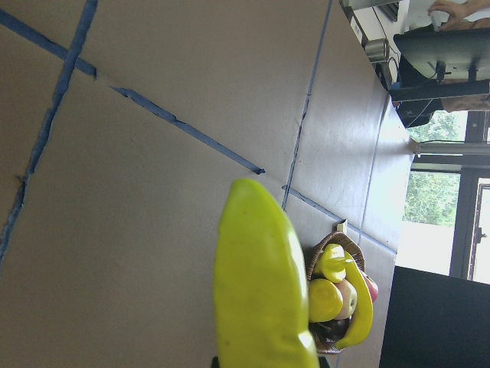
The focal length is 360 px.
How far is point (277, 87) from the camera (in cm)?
56.2
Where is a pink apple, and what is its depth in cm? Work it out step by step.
Pixel: (349, 294)
Edge pixels: (346, 280), (346, 318)
Apparent span = 318 - 280 = 38 px
Physical span ≈ 6.9 cm
Distance = focal length × physical span / apparent span = 360 × 6.9 / 38 = 65.4 cm
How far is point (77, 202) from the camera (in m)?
0.32
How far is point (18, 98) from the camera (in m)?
0.28
